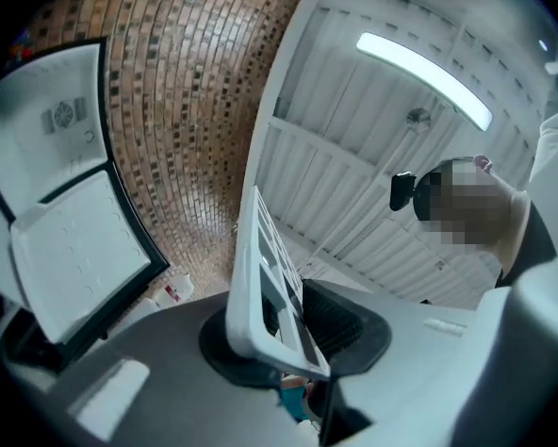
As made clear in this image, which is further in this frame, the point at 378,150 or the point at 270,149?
the point at 270,149

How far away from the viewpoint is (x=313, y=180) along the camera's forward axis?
177.2 centimetres

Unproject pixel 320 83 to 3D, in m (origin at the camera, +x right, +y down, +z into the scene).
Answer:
(0.417, -1.476, 1.064)

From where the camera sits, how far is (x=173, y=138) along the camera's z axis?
0.736m

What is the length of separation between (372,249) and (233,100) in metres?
2.417

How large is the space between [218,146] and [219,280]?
308.3 cm

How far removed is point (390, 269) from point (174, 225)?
2.903 m

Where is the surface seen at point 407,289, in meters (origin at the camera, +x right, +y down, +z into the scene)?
(2.223, 1.224, 1.836)

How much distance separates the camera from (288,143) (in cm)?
165.8

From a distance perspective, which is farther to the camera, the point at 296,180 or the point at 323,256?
the point at 323,256

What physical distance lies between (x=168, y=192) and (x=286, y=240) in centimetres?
189.4

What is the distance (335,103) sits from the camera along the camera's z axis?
3.688ft

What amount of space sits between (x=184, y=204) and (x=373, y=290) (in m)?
3.013

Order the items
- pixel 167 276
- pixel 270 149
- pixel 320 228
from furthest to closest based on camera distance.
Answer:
pixel 320 228, pixel 270 149, pixel 167 276

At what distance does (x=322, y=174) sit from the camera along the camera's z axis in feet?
5.447

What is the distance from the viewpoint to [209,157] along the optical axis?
1.100 meters

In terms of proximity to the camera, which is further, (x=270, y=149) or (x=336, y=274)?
(x=336, y=274)

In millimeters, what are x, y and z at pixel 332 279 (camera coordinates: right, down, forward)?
(1039, 1129, 2627)

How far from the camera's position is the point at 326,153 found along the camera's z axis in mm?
1488

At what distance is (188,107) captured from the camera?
66.2 cm

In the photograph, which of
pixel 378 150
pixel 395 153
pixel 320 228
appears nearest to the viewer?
pixel 395 153

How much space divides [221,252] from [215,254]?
200 mm

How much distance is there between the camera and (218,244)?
2215 millimetres
